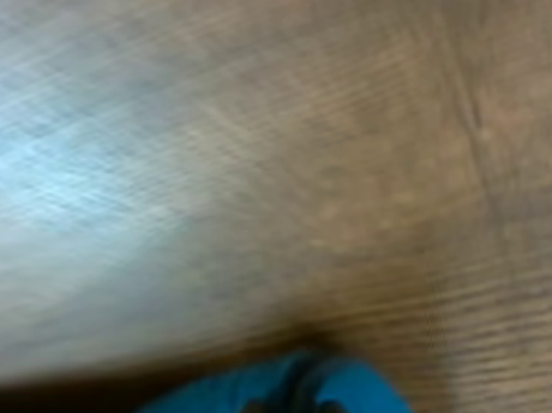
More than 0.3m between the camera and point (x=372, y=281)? no
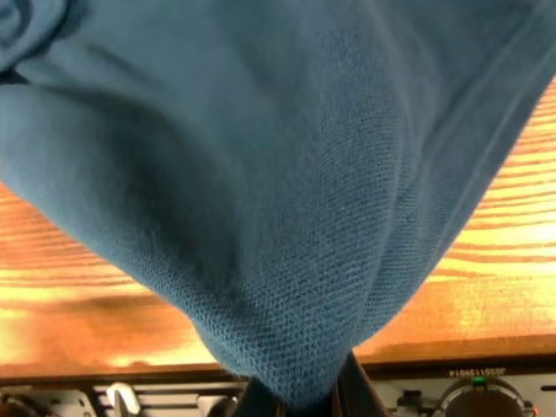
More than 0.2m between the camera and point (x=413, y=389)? yes
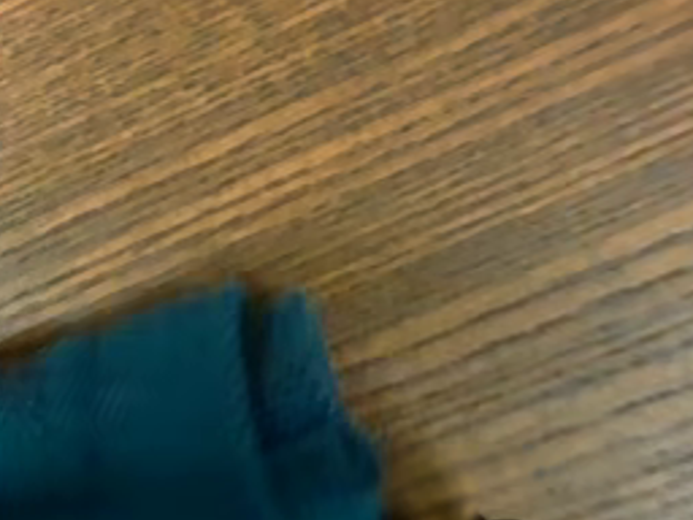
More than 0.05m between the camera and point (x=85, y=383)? yes
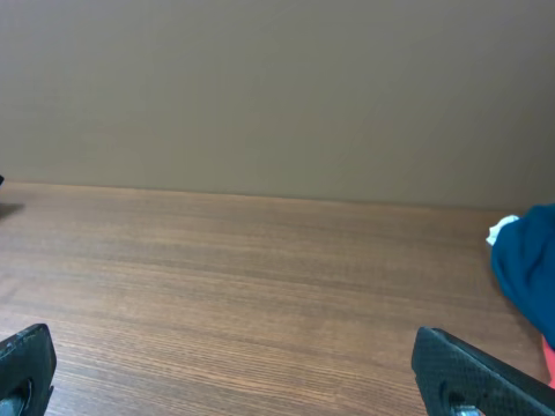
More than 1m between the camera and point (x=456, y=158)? no
